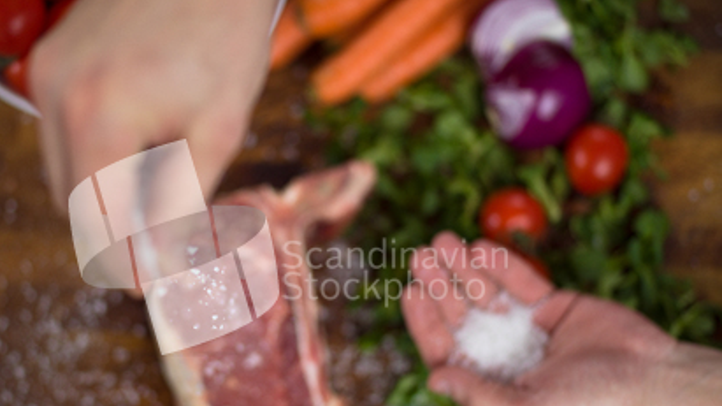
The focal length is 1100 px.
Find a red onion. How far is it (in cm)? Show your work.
Location: (538, 95)
Endpoints: (505, 139), (571, 55)
Size in pixels = √((571 − 505)² + (139 − 55)²) = 107 px
Physical size ≈ 6.3 cm
Depth = focal length × physical size ÷ size in pixels = 1100 × 6.3 ÷ 107 = 64.8 cm
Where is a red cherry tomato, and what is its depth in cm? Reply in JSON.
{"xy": [6, 16], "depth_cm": 54.5}
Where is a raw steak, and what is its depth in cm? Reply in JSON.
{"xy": [274, 348], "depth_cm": 62.2}
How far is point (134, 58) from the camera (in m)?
0.496
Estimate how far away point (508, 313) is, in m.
0.621
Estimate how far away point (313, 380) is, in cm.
63.0
